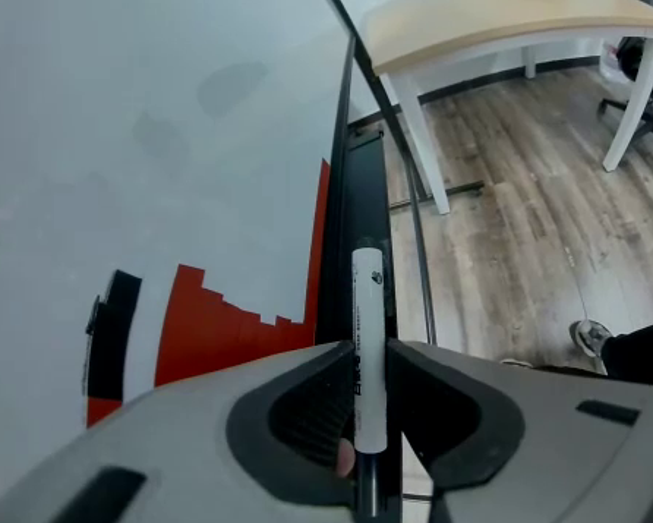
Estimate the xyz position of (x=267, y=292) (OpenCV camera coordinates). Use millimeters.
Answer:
(-29, 15, 108)

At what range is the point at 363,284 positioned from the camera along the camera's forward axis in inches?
4.76

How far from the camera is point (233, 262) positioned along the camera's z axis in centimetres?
9.5

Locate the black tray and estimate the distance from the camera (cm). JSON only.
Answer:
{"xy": [365, 188], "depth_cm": 16.5}

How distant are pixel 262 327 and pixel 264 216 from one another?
0.055 meters

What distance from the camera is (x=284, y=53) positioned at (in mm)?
139

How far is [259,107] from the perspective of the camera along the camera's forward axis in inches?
4.52

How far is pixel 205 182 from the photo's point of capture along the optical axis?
0.085 meters

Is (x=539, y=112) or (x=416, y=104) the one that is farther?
(x=539, y=112)

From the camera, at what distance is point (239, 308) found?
94 mm

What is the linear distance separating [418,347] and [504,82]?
6.063ft

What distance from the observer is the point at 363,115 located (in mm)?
1375

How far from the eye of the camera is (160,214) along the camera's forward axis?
2.73 inches

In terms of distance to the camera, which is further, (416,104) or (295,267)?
(416,104)

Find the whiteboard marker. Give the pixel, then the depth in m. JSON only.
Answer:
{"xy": [368, 298], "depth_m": 0.119}

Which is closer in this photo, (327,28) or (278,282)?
(278,282)

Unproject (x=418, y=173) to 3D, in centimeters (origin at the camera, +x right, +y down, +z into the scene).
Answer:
(37.5, -36.2, 81.4)

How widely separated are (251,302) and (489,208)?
1.070 metres

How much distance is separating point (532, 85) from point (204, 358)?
1.911 metres
